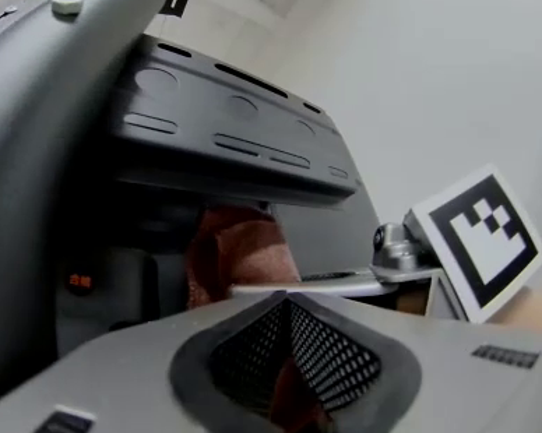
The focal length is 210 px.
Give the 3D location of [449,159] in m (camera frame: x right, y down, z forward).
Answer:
(0.440, -0.129, 0.416)

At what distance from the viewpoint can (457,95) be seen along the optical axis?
37.4cm

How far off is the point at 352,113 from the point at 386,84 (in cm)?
14.9

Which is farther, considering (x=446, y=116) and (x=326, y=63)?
(x=326, y=63)

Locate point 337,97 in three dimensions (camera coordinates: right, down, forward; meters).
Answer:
(0.254, -0.449, 0.701)

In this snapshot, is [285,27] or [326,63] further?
[285,27]

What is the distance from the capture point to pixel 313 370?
9.1 cm

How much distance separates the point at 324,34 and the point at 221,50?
87.7cm

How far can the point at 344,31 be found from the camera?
0.643m

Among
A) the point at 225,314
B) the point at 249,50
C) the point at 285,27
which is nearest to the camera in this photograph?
the point at 225,314

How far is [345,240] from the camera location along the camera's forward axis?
0.294 m

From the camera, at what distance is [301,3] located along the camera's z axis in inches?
33.11

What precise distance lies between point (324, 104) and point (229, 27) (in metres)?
1.013

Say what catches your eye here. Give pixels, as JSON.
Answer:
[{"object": "cloth", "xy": [236, 245]}]

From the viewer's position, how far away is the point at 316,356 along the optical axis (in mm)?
91

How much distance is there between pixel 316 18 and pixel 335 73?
40.8cm

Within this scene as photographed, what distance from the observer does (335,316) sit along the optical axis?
0.084m

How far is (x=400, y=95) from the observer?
50.6 centimetres
